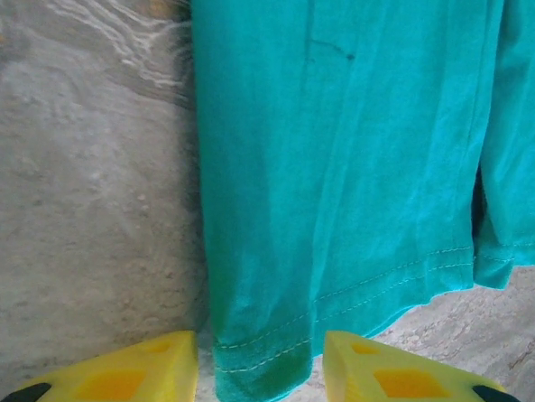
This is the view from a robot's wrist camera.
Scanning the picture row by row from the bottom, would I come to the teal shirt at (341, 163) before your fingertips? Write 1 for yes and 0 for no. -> 0.
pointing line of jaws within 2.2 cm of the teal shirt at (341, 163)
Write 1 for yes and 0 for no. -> 0
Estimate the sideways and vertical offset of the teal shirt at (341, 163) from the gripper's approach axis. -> Move the gripper 0.9 in right and 1.7 in up.
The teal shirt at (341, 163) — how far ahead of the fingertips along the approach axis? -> 1.2 in along the approach axis.
